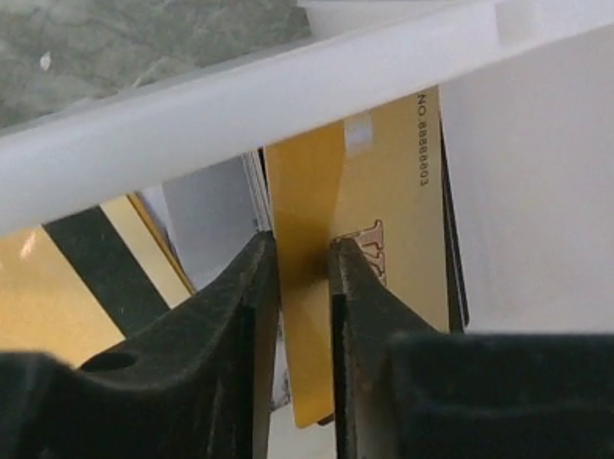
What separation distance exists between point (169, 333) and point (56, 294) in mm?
80

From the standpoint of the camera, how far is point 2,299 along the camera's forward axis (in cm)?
15.2

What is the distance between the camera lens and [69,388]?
0.130ft

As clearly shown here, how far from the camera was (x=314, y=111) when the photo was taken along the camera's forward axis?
0.084 meters

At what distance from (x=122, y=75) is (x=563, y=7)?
0.100 metres

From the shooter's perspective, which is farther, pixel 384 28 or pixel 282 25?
pixel 282 25

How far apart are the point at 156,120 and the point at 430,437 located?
5.6cm

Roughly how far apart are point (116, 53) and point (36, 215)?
0.263ft

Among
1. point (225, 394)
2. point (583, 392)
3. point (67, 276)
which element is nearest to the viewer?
point (583, 392)

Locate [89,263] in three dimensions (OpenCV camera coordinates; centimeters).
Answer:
(-5.4, 0.8, 15.7)

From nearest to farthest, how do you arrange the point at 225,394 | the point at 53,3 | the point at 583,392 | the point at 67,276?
the point at 583,392 < the point at 225,394 < the point at 53,3 < the point at 67,276

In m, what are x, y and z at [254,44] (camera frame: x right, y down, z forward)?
(-0.013, -0.048, 0.154)

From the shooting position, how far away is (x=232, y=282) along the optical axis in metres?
0.112

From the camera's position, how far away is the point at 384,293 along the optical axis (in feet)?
0.342

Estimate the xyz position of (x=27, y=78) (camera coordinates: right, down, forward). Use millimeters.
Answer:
(-64, -34, 138)

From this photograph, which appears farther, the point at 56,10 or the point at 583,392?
the point at 56,10

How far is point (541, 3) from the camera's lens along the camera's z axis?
0.298 ft

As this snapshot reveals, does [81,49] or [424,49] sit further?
[81,49]

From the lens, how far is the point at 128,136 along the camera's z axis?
0.075 m

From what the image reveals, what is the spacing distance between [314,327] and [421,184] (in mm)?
43

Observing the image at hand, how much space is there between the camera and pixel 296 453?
0.204 m

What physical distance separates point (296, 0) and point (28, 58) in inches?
2.59

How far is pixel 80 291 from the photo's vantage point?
0.159 m
